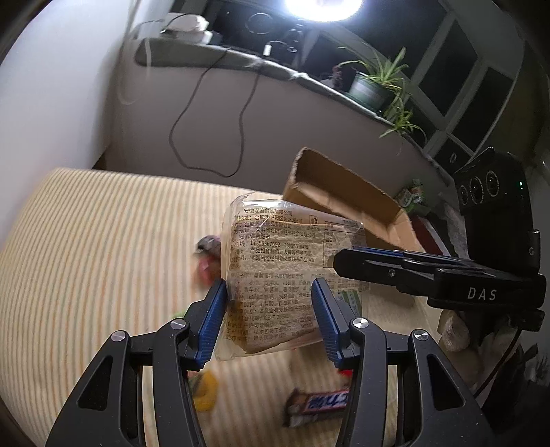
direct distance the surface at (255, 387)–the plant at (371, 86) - 0.802 meters.
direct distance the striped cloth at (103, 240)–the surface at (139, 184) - 0.101 meters.
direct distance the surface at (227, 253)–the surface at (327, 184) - 0.351 meters.
